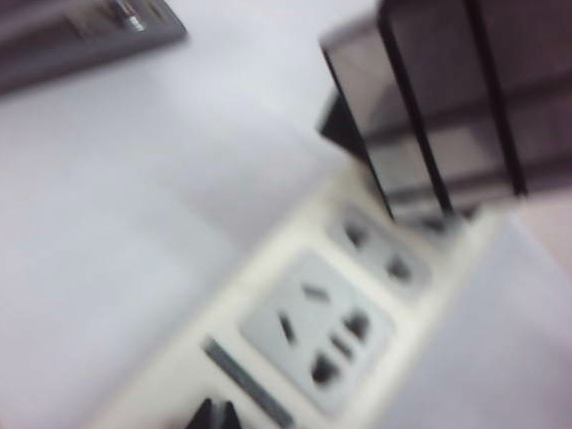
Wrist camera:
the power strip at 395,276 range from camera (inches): 5.5
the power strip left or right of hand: right
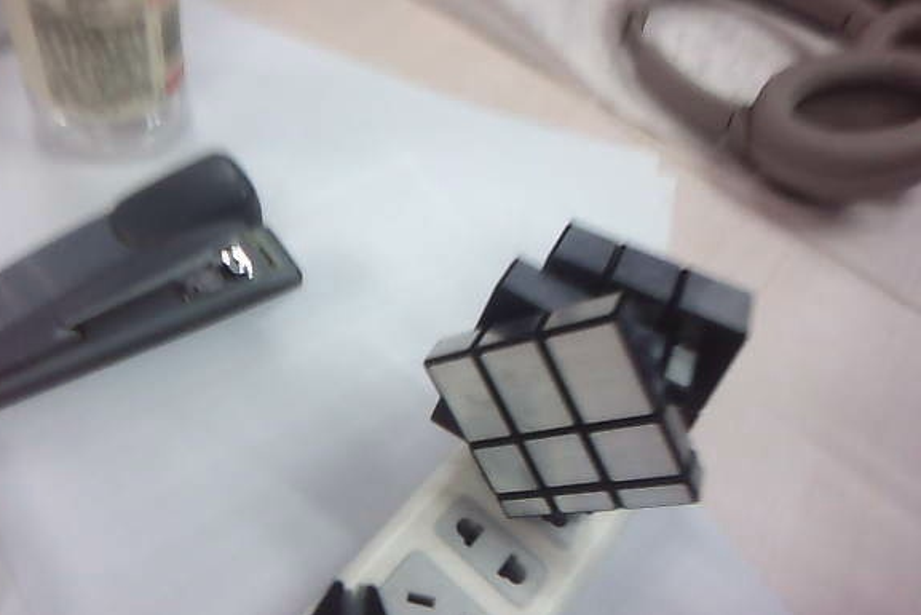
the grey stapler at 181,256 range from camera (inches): 9.6
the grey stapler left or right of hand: left
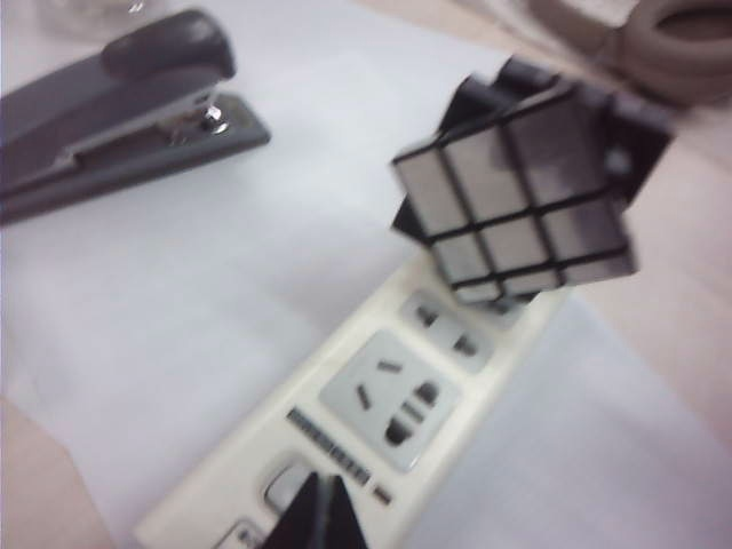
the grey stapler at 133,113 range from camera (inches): 7.8
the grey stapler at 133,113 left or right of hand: left
